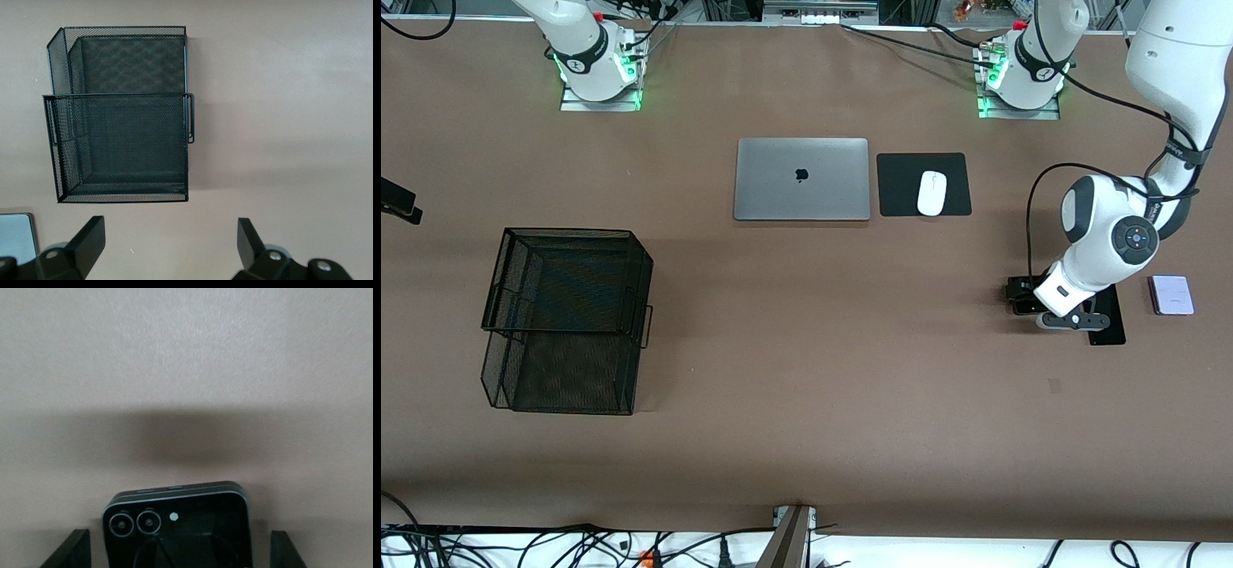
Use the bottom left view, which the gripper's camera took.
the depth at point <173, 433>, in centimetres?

15.4cm

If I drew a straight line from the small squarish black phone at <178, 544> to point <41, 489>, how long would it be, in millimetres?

76mm

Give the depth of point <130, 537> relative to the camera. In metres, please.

0.145m

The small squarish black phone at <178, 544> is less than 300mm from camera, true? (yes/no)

yes

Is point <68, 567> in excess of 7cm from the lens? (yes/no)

yes

